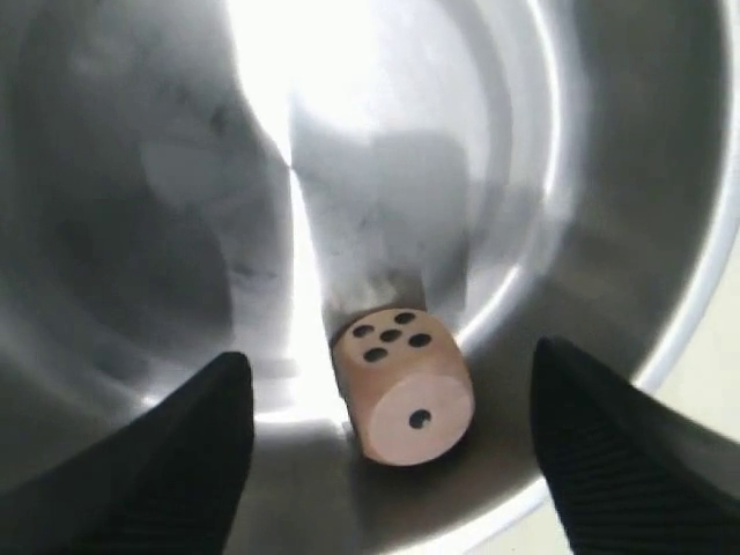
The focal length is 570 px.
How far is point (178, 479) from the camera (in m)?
0.08
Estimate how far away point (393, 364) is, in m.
0.13
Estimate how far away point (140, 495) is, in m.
0.07
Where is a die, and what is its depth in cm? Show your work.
Pixel: (399, 363)
Edges: (380, 311), (431, 459)
Span in the image = sqrt((431 - 380)^2 + (459 - 311)^2) = 157 px
Physical span: about 3.9 cm
Depth = focal length * physical span / span in the image = 570 * 3.9 / 157 = 14.2 cm
